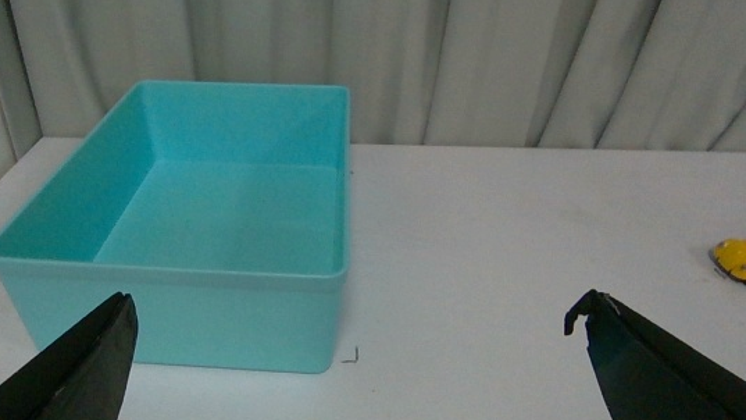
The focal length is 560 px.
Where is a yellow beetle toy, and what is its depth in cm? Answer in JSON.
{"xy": [731, 257], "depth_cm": 50.4}
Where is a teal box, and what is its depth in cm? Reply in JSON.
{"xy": [206, 216], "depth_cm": 57.4}
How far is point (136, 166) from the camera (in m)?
0.597
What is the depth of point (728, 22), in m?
0.568
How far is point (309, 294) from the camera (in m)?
0.334
